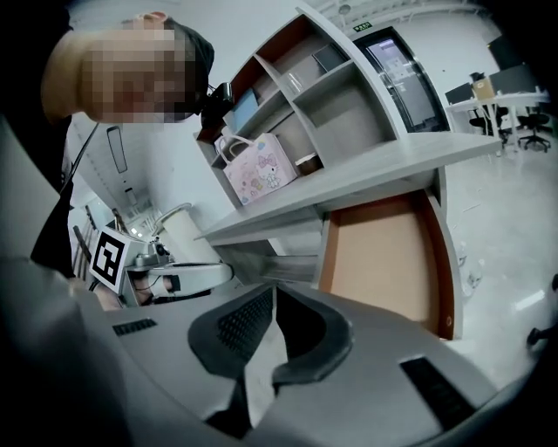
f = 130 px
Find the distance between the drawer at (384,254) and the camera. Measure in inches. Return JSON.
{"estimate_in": 7.3}

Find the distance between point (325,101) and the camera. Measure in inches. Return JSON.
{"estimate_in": 15.7}

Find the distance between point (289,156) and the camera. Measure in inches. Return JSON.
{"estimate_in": 24.0}

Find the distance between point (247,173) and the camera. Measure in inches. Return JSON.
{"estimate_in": 25.5}

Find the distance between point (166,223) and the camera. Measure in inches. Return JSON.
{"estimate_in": 41.7}

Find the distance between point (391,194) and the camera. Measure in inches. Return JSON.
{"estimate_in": 6.3}

